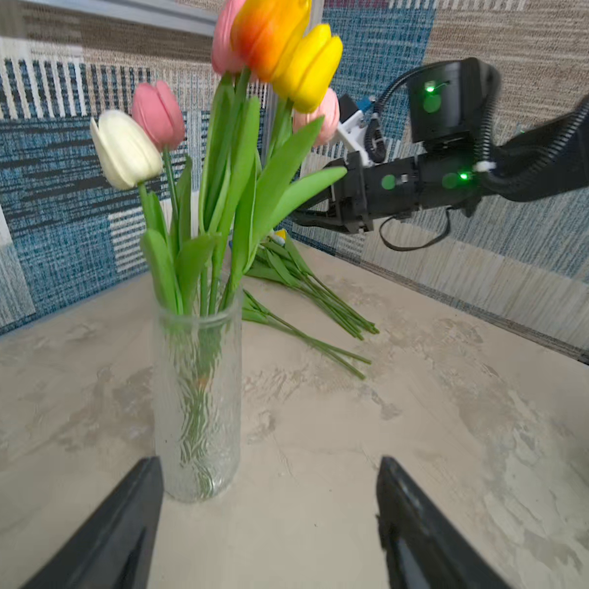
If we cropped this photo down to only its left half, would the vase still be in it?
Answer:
Yes.
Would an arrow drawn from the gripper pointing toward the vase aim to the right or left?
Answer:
Left.
